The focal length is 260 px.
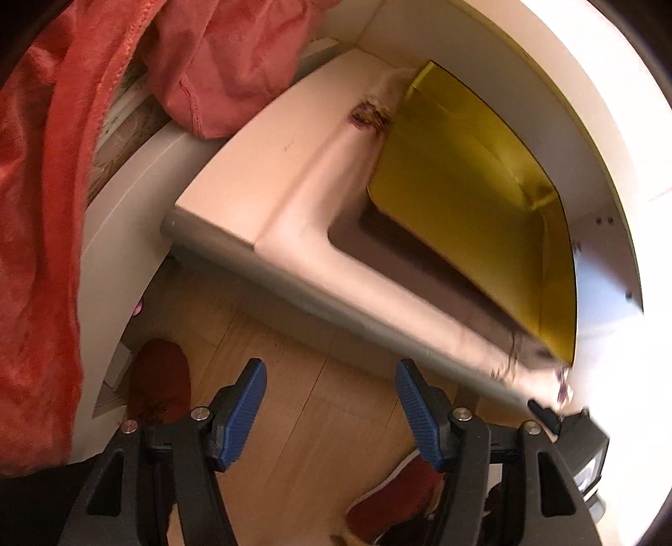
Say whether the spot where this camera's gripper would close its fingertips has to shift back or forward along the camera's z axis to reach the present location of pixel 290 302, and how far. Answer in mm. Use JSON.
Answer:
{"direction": "forward", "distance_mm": 45}

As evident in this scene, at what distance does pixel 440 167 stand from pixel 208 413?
0.29 metres

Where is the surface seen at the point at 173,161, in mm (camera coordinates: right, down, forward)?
(-117, -96, 148)

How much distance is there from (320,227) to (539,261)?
1.054 feet

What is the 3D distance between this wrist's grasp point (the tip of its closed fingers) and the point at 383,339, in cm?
6.1

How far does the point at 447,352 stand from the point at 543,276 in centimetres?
22.8

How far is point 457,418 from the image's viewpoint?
0.231ft

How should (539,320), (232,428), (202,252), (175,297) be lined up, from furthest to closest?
(175,297) > (539,320) > (202,252) > (232,428)

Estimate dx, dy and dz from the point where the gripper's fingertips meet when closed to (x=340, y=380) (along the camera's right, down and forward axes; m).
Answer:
(0.016, 0.122, 0.308)

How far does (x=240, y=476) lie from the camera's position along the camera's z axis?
0.33m

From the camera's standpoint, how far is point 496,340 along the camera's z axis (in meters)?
0.20

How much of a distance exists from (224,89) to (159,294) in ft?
1.10

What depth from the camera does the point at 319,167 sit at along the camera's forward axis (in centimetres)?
18.0

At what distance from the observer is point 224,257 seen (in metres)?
0.15

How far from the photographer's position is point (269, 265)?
0.511 feet

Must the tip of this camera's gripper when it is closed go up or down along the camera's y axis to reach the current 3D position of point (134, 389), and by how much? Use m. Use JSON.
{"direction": "down", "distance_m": 0.101}

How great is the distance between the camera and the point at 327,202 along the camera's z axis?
0.17 m

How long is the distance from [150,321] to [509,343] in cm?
48.1

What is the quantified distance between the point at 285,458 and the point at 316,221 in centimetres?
39.5

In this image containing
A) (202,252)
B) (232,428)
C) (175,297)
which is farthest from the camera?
(175,297)

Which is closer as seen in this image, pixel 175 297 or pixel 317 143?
pixel 317 143

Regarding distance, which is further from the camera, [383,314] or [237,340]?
[237,340]

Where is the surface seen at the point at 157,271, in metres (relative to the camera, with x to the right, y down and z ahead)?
(-0.288, -0.033, 0.358)

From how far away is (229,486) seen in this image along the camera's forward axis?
1.051ft

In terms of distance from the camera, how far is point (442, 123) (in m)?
0.27

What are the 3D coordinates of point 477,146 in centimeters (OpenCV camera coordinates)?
(20.9, -20.9, 28.5)
